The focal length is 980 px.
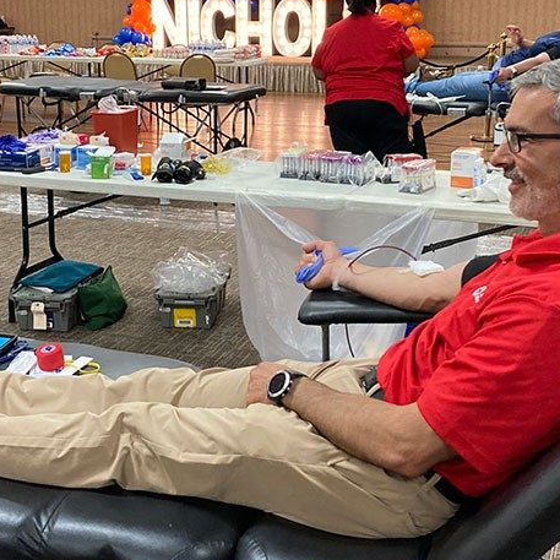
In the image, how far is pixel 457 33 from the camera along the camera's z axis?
1341 cm

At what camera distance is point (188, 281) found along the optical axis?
377 cm

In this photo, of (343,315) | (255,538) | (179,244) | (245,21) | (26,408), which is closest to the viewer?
(255,538)

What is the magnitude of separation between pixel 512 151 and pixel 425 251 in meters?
1.59

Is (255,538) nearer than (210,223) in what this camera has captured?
Yes

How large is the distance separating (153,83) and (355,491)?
236 inches

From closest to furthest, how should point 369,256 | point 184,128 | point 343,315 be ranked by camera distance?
point 343,315, point 369,256, point 184,128

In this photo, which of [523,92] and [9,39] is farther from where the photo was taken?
[9,39]

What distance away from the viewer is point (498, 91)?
6178 millimetres

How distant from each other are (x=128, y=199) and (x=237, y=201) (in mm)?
2771

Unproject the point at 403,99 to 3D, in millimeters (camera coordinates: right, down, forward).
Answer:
(578, -841, 4562)

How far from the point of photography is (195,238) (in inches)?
203

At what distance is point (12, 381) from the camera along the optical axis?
5.72 feet

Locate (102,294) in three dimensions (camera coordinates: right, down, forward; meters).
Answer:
(-0.69, 0.06, 3.79)

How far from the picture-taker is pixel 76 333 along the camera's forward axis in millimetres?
3764

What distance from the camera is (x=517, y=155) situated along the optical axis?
1.59 metres

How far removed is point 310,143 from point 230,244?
3.39m

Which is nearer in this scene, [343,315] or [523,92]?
[523,92]

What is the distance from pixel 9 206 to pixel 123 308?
2232mm

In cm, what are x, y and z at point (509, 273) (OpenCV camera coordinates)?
(35, -1, 152)

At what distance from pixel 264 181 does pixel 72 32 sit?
12833 millimetres

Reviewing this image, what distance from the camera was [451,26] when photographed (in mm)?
13385

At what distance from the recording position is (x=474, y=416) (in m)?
1.32
